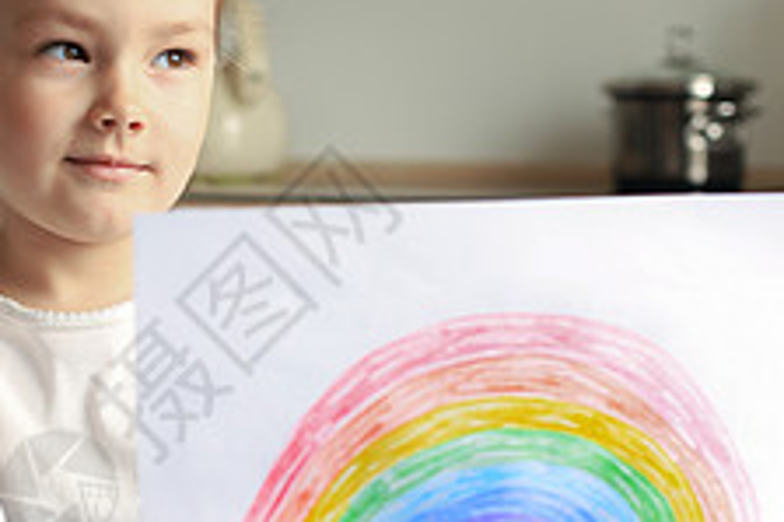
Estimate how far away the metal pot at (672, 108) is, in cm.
223.8
